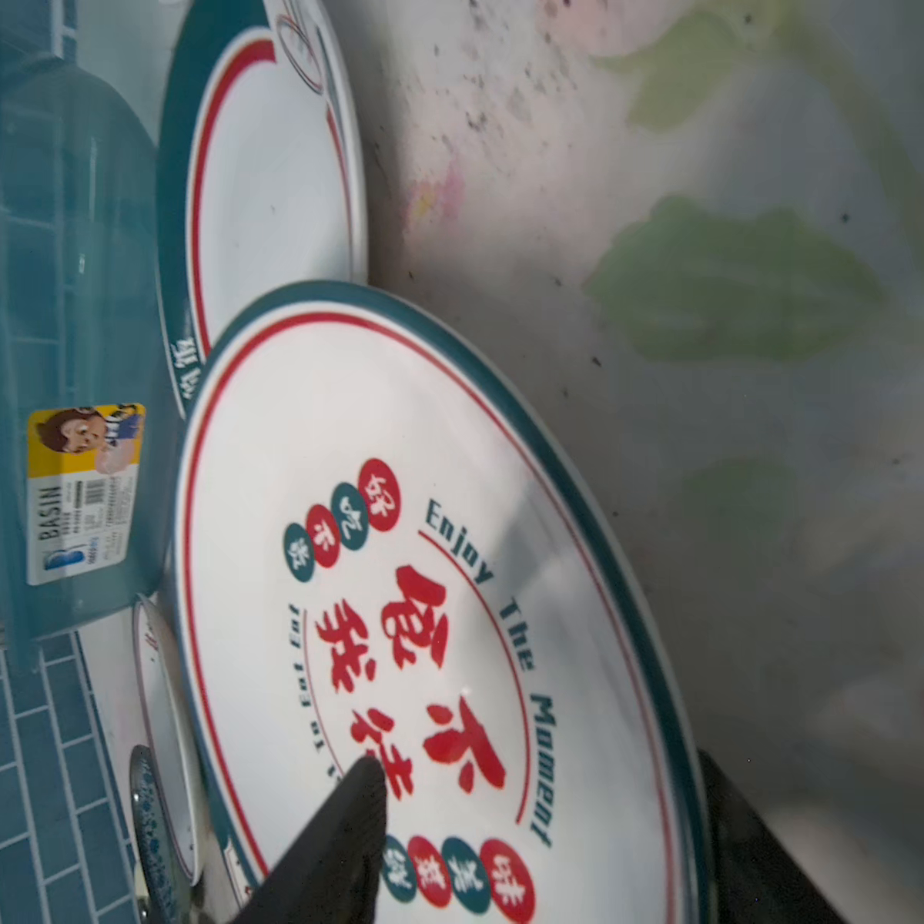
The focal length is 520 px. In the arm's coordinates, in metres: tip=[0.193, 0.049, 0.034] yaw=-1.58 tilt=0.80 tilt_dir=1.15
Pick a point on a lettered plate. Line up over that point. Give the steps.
Lettered plate: at (414, 614)
Spot straight below the gripper: (566, 735)
Offset right in the picture ≈ -0.052 m
Offset up in the picture ≈ 0.009 m
Picture right, in the arm's axes = (cos(yaw), sin(yaw)) = (cos(-1.58), sin(-1.58)) = (-0.009, -1.000)
Picture up, in the arm's axes = (-sin(yaw), cos(yaw)) = (1.000, -0.009)
Move = offset right * picture right + offset up * picture up = -0.052 * (-0.009, -1.000) + 0.009 * (1.000, -0.009) = (0.009, 0.052) m
Target = tip + move = (0.193, 0.049) + (0.009, 0.052) = (0.202, 0.101) m
Length of the move = sqrt(0.009^2 + 0.052^2) = 0.053 m
Lined up before moving (within 0.02 m)? 0.053 >= 0.02, so no
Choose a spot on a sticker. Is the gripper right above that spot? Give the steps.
Sticker: at (81, 440)
Spot straight below the gripper: (566, 735)
Offset right in the picture ≈ -0.310 m
Offset up in the picture ≈ 0.035 m
Picture right, in the arm's axes = (cos(yaw), sin(yaw)) = (cos(-1.58), sin(-1.58)) = (-0.009, -1.000)
Picture up, in the arm's axes = (-sin(yaw), cos(yaw)) = (1.000, -0.009)
Move = offset right * picture right + offset up * picture up = -0.310 * (-0.009, -1.000) + 0.035 * (1.000, -0.009) = (0.038, 0.310) m
Target = tip + move = (0.193, 0.049) + (0.038, 0.310) = (0.231, 0.359) m
Length of the move = sqrt(0.038^2 + 0.310^2) = 0.312 m
Lined up (within 0.02 m)? 0.312 >= 0.02, so no
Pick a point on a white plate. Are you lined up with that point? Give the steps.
White plate: at (158, 662)
Spot straight below the gripper: (566, 735)
Offset right in the picture ≈ -0.401 m
Offset up in the picture ≈ -0.137 m, ignoring height (the point only appears above the landing spot because of the viewpoint)
Picture right, in the arm's axes = (cos(yaw), sin(yaw)) = (cos(-1.58), sin(-1.58)) = (-0.009, -1.000)
Picture up, in the arm's axes = (-sin(yaw), cos(yaw)) = (1.000, -0.009)
Move = offset right * picture right + offset up * picture up = -0.401 * (-0.009, -1.000) + (-0.137) * (1.000, -0.009) = (-0.133, 0.402) m
Target = tip + move = (0.193, 0.049) + (-0.133, 0.402) = (0.060, 0.451) m
Length of the move = sqrt((-0.133)^2 + 0.402^2) = 0.423 m
Lined up (within 0.02 m)? 0.423 >= 0.02, so no
